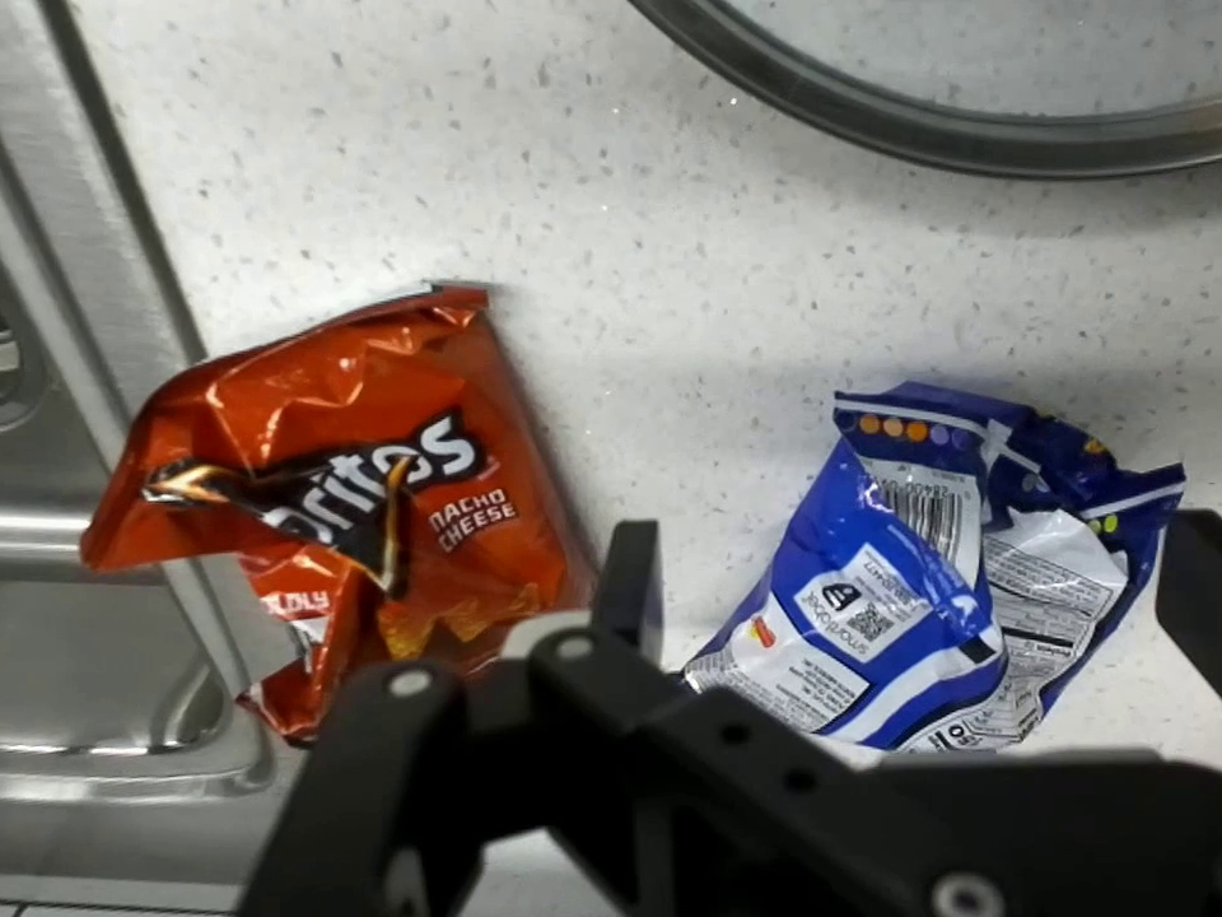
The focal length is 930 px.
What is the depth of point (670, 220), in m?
0.238
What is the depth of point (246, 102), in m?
0.224
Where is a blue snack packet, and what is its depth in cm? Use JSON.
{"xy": [957, 575], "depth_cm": 23.8}
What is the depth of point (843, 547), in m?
0.263
